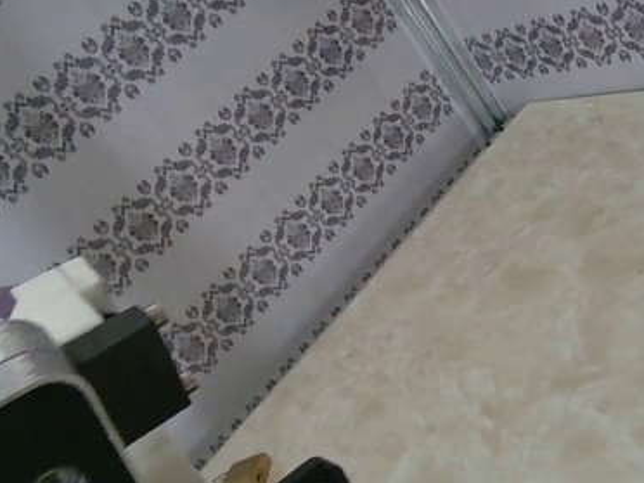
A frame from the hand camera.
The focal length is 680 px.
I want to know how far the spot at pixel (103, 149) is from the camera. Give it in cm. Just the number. 73
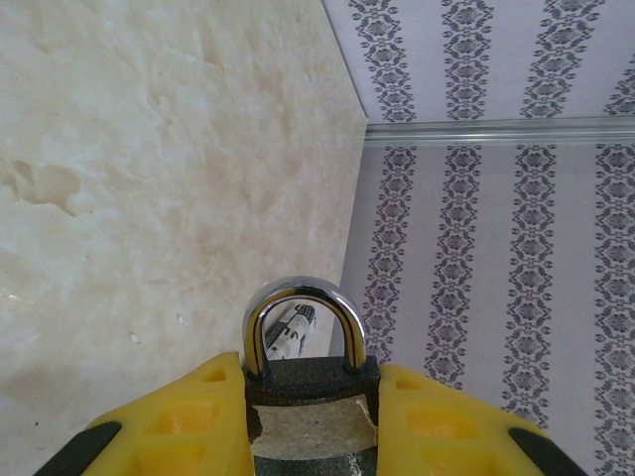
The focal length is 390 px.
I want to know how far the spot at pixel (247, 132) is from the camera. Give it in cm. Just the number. 42
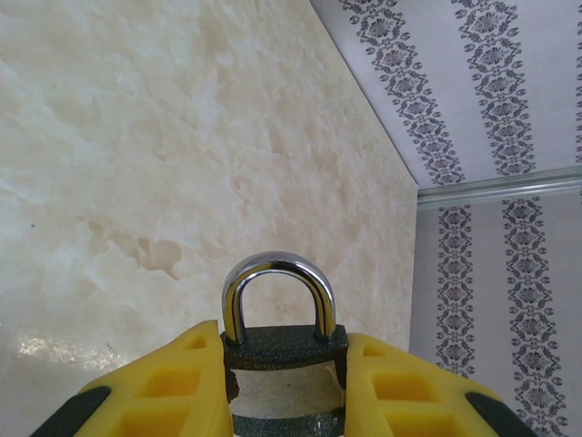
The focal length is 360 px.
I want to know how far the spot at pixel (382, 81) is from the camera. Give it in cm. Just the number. 62
